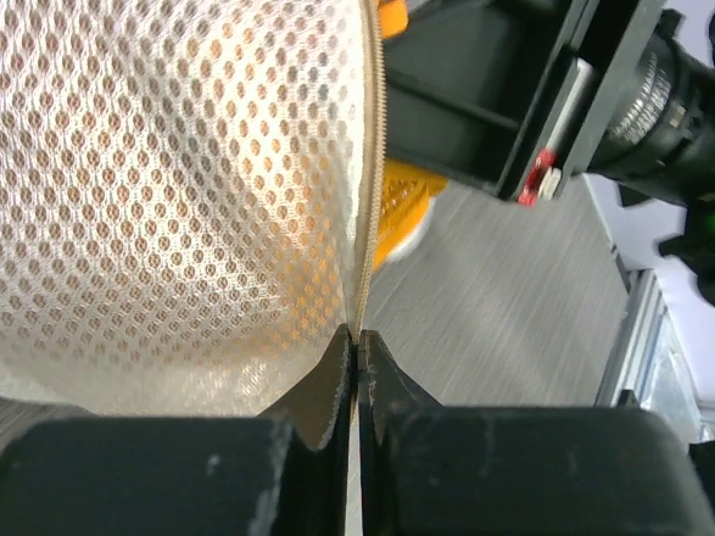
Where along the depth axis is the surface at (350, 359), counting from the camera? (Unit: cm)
11.2cm
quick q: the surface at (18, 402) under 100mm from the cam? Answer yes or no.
no
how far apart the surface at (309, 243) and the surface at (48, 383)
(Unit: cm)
9.3cm
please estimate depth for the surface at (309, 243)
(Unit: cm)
14.9cm
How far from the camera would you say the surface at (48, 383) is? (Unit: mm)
149mm
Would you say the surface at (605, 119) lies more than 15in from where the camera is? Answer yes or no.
no
